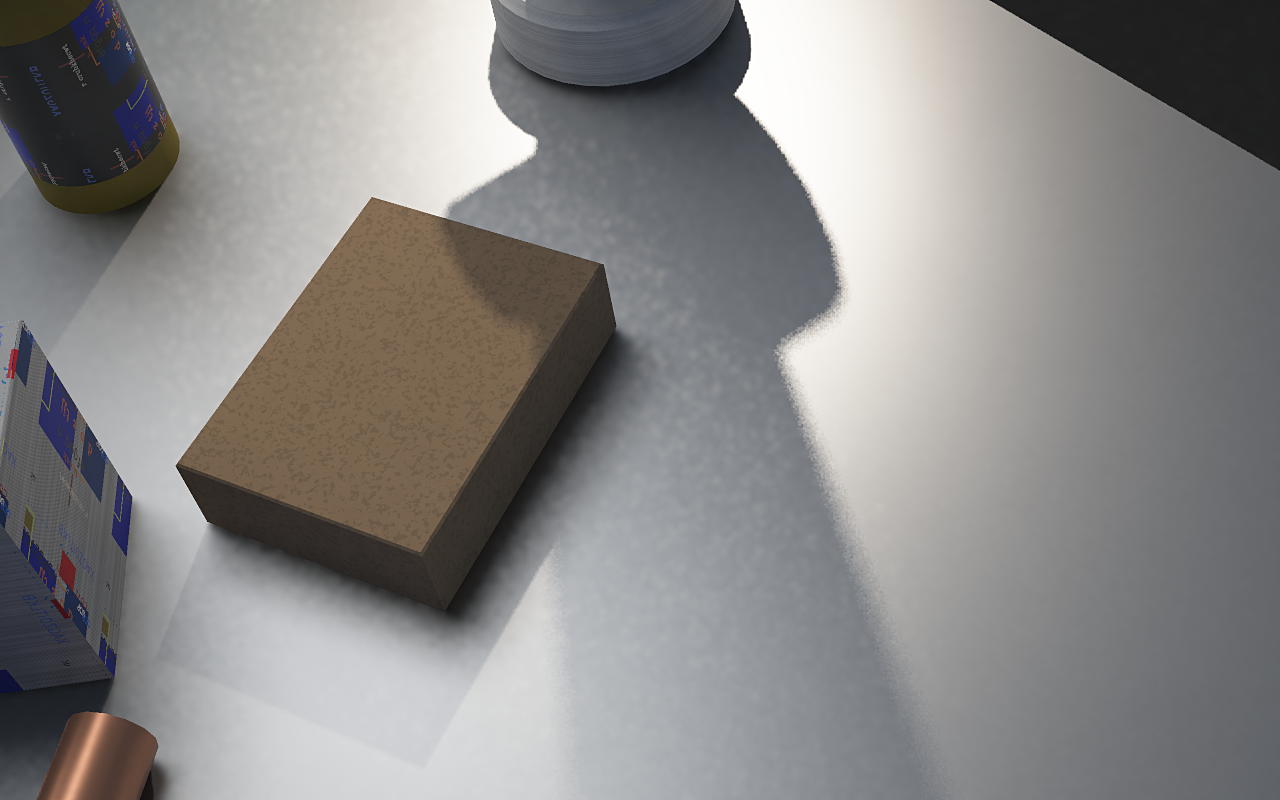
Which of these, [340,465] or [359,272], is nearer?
[340,465]

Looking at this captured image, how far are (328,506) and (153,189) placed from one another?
0.653ft

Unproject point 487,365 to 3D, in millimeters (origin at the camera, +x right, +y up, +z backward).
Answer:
(-48, 11, -564)

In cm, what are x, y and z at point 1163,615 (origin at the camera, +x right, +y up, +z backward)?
(15.2, -6.2, -52.1)

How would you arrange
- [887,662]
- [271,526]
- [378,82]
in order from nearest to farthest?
[887,662], [271,526], [378,82]

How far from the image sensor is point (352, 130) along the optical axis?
68.4 centimetres

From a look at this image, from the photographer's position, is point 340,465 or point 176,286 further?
point 176,286

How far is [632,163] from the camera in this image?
65.6 cm

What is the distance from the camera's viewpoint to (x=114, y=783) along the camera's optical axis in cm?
50.5

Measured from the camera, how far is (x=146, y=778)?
52.0cm

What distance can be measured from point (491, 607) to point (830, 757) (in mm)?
114

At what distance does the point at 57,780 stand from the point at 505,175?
0.270 meters

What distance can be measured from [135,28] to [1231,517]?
47.0 cm

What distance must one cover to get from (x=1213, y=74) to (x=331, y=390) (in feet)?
5.015

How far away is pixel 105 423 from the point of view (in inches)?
24.11

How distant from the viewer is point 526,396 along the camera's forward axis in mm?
559

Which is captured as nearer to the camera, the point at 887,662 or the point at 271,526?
the point at 887,662

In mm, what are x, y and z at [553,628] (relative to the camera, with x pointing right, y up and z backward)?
(-26, -69, -543)

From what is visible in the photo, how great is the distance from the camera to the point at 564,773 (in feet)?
1.687

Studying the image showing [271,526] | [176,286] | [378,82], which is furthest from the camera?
[378,82]

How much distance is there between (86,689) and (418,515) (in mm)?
118

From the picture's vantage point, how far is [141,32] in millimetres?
734

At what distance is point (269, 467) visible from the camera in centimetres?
55.0
